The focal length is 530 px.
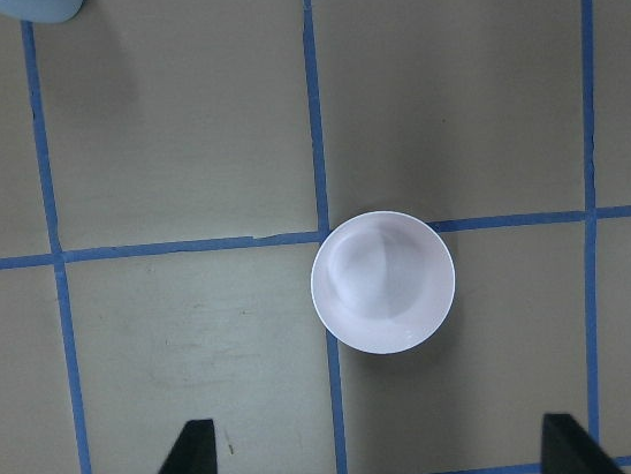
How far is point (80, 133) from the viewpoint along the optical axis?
47.6 centimetres

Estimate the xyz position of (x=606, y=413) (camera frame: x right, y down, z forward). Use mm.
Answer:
(274, 167, 493)

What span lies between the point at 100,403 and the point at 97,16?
0.347 m

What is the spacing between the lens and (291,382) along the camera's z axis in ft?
1.633

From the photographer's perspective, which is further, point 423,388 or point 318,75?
point 423,388

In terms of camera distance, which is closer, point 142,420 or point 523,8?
point 523,8

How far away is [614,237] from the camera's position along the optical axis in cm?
47.3

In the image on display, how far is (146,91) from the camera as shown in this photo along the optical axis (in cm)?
47.0

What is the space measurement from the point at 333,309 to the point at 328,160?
13.2 cm

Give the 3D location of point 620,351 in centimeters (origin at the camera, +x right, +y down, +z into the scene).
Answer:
(28.4, 10.6, 48.6)

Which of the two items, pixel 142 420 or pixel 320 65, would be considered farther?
pixel 142 420

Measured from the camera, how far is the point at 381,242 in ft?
1.565

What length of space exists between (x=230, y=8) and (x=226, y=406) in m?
0.357

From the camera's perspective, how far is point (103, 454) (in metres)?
0.510

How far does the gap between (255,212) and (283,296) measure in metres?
0.081

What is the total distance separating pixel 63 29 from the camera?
466mm

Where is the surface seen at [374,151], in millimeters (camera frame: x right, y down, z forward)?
(53, -76, 471)

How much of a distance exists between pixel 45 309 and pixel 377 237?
30.9 centimetres

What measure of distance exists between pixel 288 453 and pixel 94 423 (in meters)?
0.183

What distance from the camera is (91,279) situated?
0.491 meters

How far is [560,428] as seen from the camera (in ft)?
0.437
